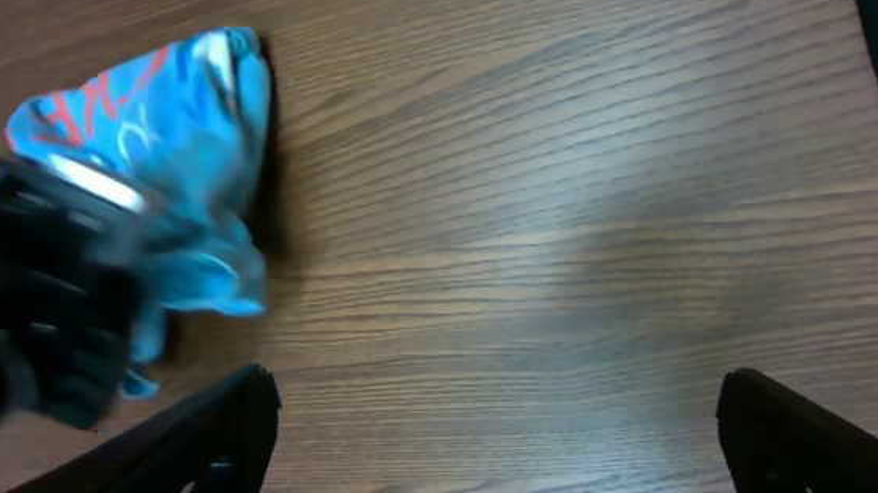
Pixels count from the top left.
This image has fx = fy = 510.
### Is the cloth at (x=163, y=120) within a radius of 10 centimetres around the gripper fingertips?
nope

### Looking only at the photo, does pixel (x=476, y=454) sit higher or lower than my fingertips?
lower

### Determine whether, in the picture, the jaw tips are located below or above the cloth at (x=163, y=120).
below

